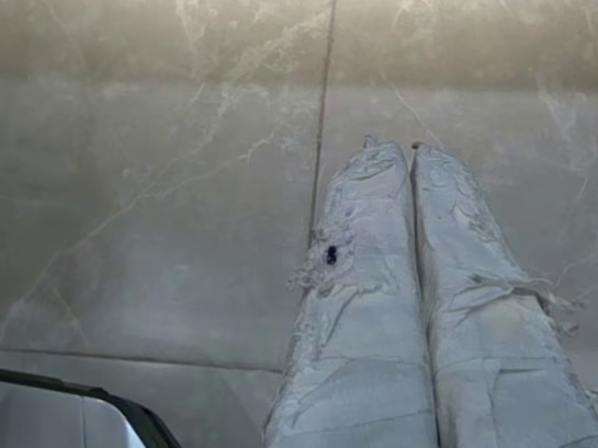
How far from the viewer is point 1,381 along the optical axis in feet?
1.697

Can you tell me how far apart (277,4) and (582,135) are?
0.396 m

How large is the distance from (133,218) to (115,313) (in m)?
0.108

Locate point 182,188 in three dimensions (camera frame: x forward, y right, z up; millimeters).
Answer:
(814, -129, 40)

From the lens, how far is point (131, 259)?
2.613 feet

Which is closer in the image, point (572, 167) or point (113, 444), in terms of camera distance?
point (113, 444)

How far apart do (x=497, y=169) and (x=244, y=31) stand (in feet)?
1.143

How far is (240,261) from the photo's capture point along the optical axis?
30.61 inches

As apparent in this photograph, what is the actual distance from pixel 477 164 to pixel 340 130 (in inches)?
6.27

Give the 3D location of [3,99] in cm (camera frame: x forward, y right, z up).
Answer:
(88.5, -35.6, 15.2)

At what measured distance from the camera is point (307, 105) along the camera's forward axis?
2.708 feet

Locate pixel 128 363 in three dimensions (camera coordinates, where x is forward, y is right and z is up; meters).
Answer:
(0.761, -0.176, -0.146)

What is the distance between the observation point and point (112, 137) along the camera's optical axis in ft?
2.782

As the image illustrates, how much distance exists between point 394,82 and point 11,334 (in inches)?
19.97

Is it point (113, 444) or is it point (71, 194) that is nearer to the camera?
point (113, 444)

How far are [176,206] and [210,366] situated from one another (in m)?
0.184

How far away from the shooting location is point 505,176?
2.508 ft

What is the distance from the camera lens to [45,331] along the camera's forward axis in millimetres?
785

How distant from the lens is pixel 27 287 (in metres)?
0.803

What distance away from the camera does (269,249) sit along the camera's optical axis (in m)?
0.778
